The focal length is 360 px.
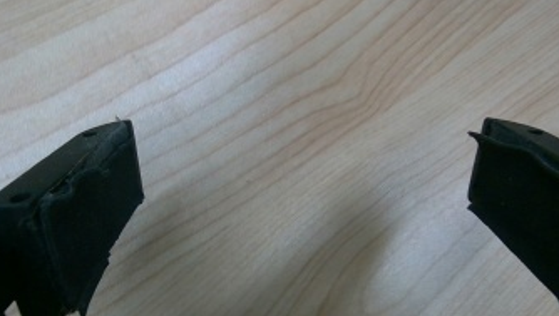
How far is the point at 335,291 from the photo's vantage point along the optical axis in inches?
4.58

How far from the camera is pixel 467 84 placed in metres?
0.145

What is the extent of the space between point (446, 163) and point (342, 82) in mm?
48

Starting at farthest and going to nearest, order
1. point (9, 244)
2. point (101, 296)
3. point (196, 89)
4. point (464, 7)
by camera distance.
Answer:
point (464, 7), point (196, 89), point (101, 296), point (9, 244)

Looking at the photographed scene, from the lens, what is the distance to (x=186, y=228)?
114 millimetres

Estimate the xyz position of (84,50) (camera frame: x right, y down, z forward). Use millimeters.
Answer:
(-68, -37, 124)

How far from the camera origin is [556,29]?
0.526 ft

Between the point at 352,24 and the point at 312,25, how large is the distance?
1.7cm

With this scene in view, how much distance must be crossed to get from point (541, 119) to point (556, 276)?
0.329 ft

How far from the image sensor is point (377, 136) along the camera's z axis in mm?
133

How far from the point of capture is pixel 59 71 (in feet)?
0.397

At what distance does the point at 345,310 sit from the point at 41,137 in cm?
11.0

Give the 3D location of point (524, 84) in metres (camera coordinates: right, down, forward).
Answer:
(0.102, -0.031, 0.149)

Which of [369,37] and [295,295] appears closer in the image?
[295,295]

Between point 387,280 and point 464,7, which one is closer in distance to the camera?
point 387,280

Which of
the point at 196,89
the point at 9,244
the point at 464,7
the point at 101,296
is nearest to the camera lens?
the point at 9,244

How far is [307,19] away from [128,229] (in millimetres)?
100

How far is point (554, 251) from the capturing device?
0.230 feet

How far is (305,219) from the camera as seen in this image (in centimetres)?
12.1

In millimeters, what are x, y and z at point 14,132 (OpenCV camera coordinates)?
(-83, -8, 113)

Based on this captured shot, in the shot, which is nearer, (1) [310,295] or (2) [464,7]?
(1) [310,295]

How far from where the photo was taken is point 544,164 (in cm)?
7.1

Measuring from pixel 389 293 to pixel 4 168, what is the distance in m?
0.126
